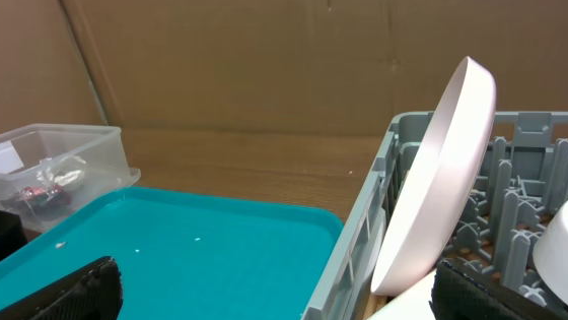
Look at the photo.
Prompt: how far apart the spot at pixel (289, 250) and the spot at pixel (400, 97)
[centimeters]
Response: 35

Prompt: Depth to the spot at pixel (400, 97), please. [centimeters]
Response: 58

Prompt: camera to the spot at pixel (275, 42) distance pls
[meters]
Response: 0.63

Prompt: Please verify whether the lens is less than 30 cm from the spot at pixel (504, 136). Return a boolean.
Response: false

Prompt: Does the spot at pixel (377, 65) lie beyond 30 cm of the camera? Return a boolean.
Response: true

